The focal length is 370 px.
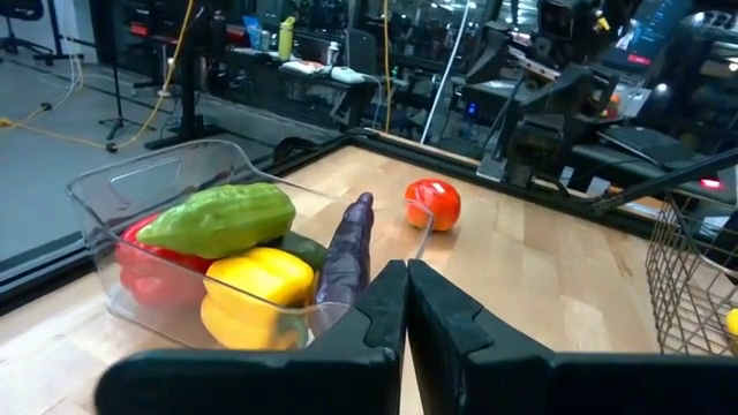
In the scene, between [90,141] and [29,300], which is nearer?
[29,300]

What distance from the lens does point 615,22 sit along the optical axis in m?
0.441

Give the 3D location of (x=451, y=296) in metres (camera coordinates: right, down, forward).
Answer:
(0.017, 0.018, 0.080)

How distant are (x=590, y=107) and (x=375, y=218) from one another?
11.87 inches

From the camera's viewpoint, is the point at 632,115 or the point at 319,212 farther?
the point at 632,115

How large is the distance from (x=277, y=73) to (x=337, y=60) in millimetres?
416

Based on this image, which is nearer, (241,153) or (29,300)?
(29,300)

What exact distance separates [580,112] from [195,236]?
1.405 feet

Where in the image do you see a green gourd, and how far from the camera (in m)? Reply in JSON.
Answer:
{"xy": [218, 220], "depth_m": 0.253}

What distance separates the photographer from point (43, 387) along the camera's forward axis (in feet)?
0.778

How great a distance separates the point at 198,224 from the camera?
0.246m

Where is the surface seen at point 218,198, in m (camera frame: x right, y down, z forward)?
(-0.108, -0.009, 0.260)

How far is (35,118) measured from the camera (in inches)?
110.43

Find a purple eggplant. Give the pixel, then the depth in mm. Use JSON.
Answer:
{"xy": [345, 249], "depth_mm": 288}

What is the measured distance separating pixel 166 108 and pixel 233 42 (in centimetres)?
145.7

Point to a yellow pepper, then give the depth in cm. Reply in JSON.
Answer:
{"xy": [261, 294], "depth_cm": 24.9}

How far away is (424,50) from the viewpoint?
3.356 m

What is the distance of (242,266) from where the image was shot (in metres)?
0.265

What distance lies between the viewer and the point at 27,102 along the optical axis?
3035 mm

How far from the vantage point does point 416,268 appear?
10.0 centimetres
